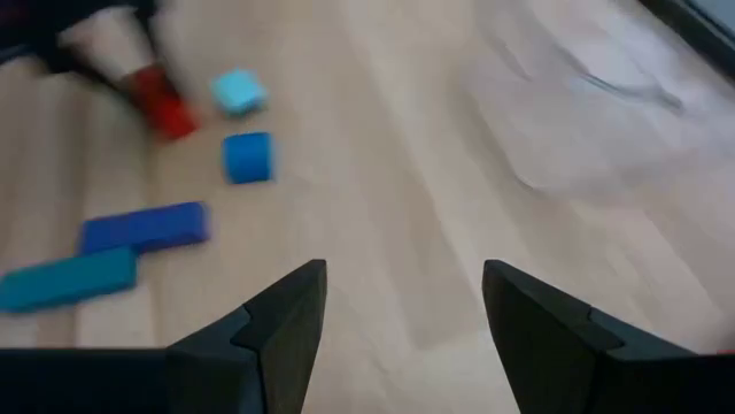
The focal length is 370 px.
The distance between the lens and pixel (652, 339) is 6.2 centimetres.
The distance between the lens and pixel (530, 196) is 26.9 centimetres.
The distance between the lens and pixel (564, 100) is 31.5 centimetres.
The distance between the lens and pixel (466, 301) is 23.1 centimetres.
